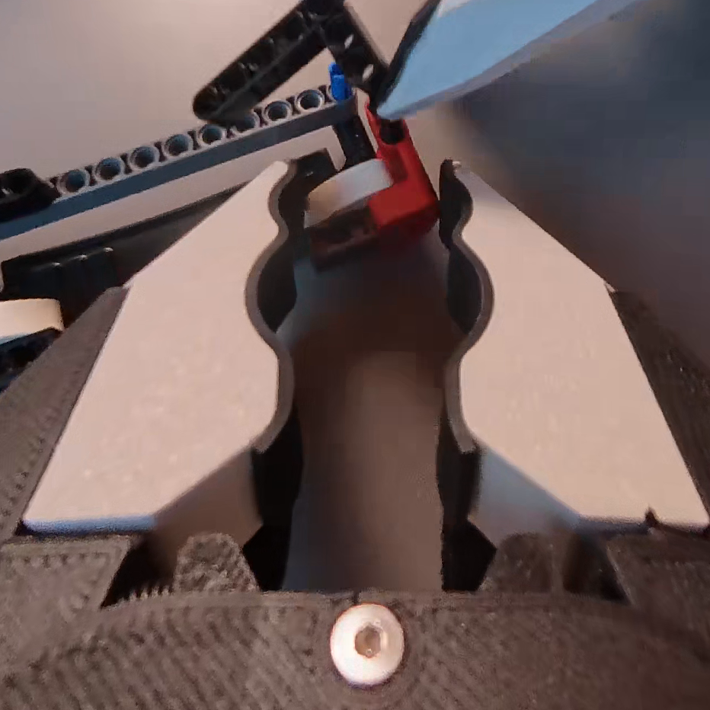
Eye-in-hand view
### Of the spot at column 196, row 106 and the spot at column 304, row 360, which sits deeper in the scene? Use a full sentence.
For the spot at column 196, row 106 versus the spot at column 304, row 360, the deeper object is the spot at column 304, row 360.

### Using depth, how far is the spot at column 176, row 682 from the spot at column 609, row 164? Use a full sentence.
The distance of the spot at column 176, row 682 from the spot at column 609, row 164 is about 0.152 metres.

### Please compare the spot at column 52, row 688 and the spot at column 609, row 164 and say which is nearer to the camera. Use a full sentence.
In this photo, of the spot at column 52, row 688 and the spot at column 609, row 164, the one closer to the camera is the spot at column 52, row 688.

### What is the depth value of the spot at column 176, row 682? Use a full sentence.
The spot at column 176, row 682 sits 0.055 metres from the camera.

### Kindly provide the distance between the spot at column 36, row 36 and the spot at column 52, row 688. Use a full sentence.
The Euclidean distance from the spot at column 36, row 36 to the spot at column 52, row 688 measures 0.172 metres.

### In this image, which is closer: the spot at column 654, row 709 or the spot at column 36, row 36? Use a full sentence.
Weighing the spot at column 654, row 709 against the spot at column 36, row 36 for camera distance, the nearer is the spot at column 654, row 709.

